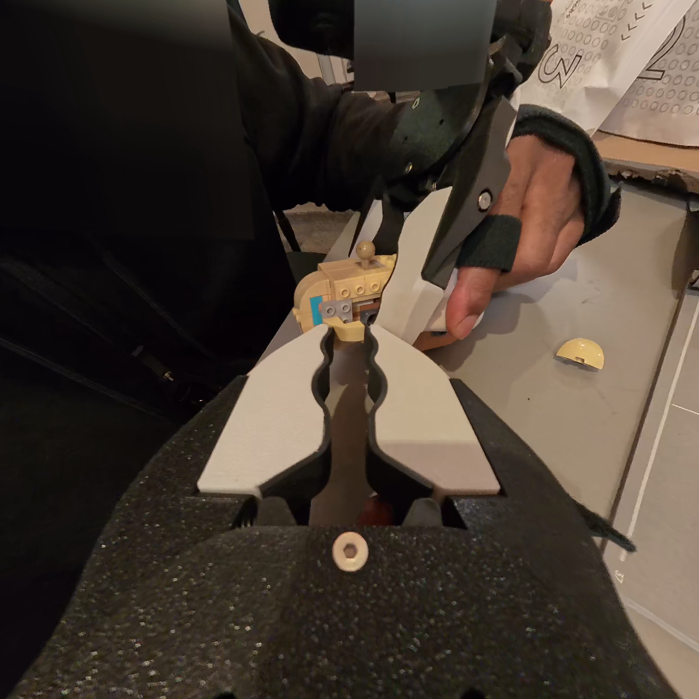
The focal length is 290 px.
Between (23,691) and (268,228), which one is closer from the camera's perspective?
(23,691)

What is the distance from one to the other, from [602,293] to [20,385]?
1.090ft

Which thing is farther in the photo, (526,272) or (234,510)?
(526,272)

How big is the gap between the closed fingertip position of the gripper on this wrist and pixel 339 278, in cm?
2.6

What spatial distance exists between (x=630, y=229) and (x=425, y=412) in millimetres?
262

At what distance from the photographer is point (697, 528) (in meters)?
0.120

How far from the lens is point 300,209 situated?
6.835 ft

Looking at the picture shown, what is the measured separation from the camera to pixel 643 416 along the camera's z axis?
0.150 metres

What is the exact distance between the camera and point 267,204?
11.02 inches

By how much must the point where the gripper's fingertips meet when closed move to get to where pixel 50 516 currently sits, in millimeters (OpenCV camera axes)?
(-151, 94, 4)

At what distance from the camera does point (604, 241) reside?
0.731 ft

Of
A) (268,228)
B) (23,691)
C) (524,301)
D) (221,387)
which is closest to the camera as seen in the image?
(23,691)

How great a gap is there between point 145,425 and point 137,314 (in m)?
0.070

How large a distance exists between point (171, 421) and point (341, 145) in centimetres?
29.9

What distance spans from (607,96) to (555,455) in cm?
33.3

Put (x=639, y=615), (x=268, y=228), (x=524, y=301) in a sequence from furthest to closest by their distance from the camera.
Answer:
(x=268, y=228) > (x=524, y=301) > (x=639, y=615)

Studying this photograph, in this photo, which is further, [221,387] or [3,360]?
[221,387]

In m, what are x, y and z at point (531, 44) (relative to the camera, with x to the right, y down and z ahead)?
(0.081, -0.136, 0.131)

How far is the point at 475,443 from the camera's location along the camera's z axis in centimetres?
7.4

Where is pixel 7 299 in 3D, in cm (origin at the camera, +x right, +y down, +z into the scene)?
(-14.6, -2.1, 12.5)

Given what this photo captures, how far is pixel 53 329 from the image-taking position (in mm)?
140

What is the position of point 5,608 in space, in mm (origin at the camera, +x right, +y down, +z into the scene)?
(-160, 120, 137)

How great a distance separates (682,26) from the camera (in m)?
0.227

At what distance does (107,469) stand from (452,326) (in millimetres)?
208

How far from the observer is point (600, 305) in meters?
0.193

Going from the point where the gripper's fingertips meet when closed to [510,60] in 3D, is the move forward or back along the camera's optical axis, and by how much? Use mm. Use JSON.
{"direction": "back", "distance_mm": 23}

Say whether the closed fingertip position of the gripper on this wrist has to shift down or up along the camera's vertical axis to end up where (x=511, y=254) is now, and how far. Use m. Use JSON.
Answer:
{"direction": "up", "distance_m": 0.034}
